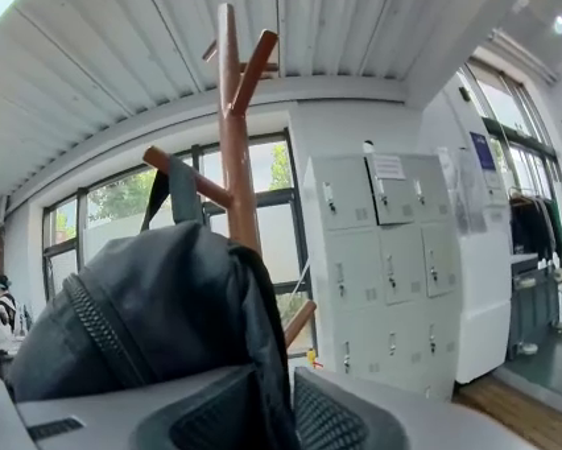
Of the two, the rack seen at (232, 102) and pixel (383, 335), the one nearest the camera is the rack seen at (232, 102).
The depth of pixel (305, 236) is 5.9 feet.
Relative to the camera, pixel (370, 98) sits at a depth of 5.9 feet.
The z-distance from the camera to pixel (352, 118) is 5.8 feet.
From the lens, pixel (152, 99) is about 5.1 feet away.
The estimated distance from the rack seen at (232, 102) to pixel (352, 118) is 6.4 feet.
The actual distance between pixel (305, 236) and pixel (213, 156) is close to 4.1 feet.
